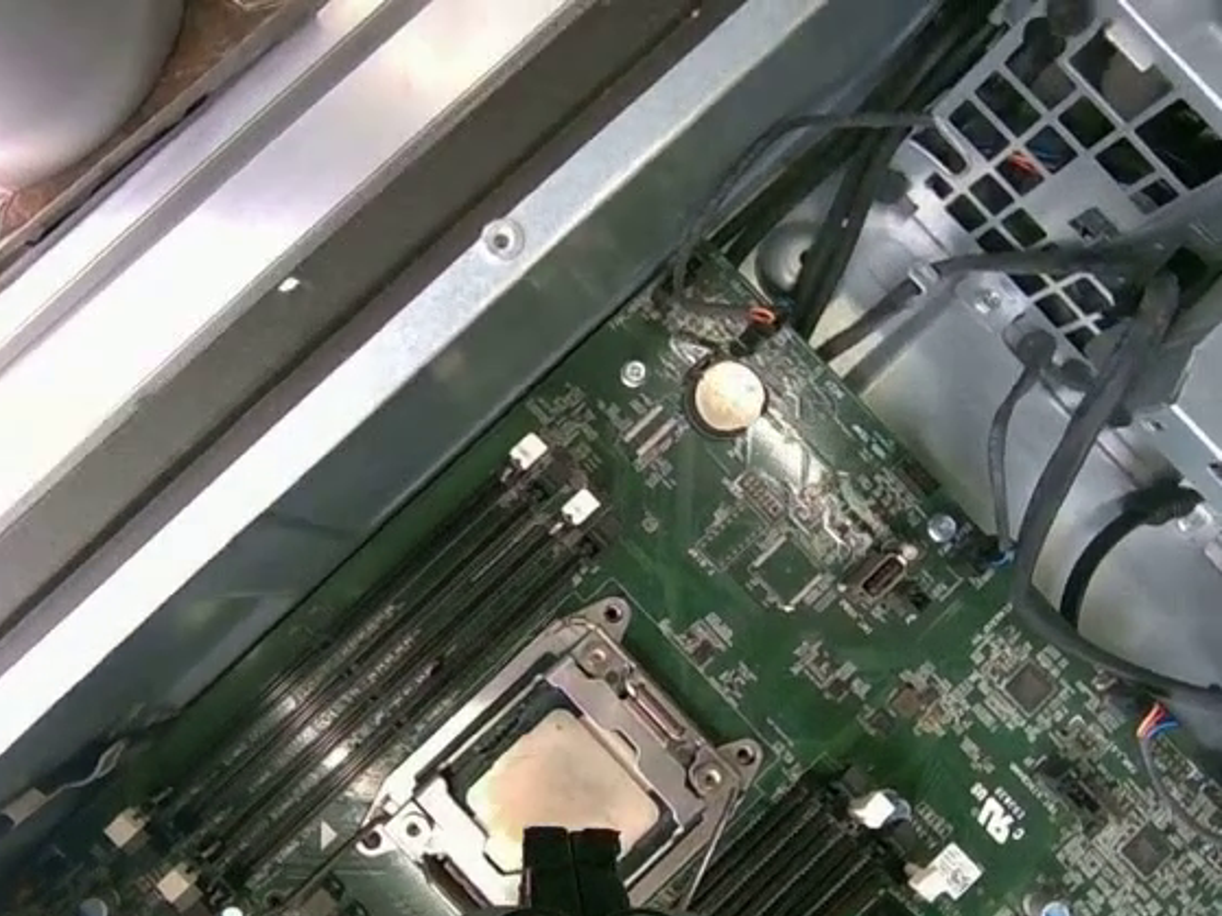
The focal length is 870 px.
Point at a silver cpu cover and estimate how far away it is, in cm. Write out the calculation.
Position in the image: (569, 742)
Endpoints: (471, 700), (652, 893)
Apparent size = √((652 − 471)² + (893 − 700)²) = 265 px
True size ≈ 7.4 cm
Depth = focal length × true size / apparent size = 870 × 7.4 / 265 = 24.3 cm
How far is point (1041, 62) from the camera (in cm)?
20.2
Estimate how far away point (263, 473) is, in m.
0.10
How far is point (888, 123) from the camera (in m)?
0.24
